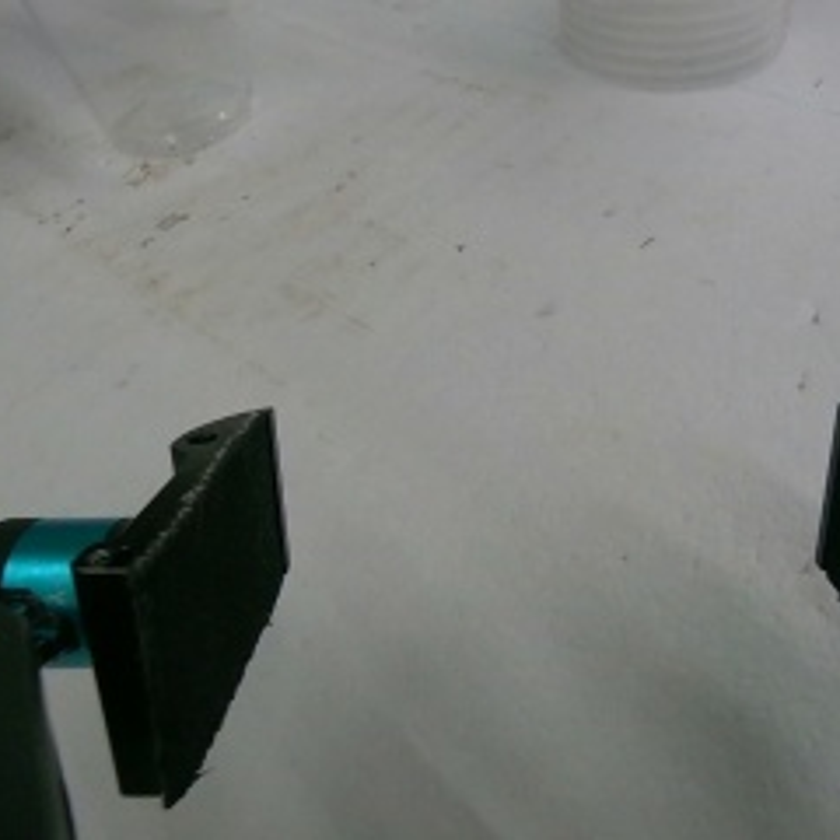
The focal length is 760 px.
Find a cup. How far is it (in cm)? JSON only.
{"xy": [666, 43], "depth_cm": 21.1}
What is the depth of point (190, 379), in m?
0.163
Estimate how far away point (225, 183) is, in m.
0.213
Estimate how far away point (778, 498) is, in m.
0.131
